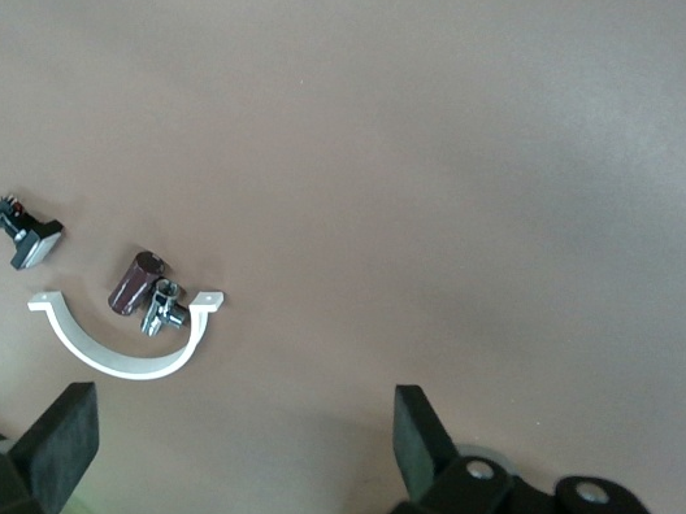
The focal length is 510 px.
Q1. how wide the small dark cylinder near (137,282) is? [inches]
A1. 1.2 in wide.

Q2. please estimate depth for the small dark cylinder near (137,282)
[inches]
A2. 18.0 in, roughly.

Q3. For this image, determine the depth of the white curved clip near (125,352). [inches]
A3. Roughly 20.7 in.

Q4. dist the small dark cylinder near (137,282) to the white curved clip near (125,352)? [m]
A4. ~0.112 m

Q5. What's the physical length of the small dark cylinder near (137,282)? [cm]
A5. That's around 6.6 cm.

